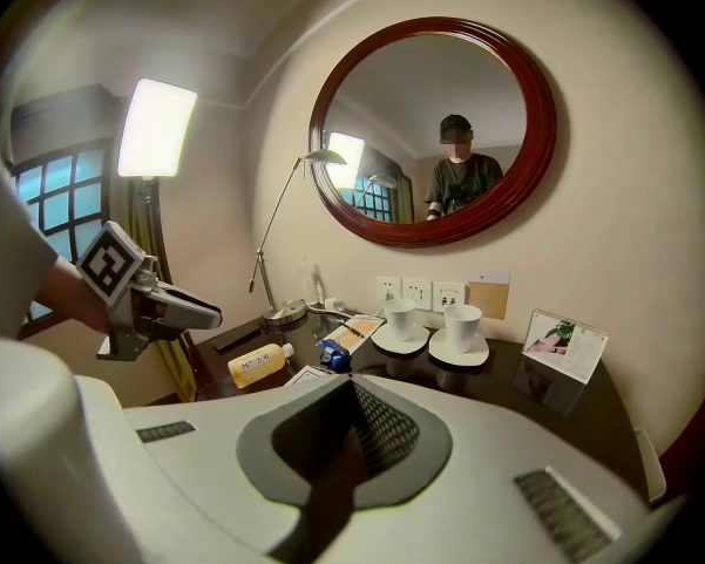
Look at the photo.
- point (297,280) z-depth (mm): 904
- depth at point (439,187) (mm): 394
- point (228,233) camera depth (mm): 1021
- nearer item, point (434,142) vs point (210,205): point (434,142)
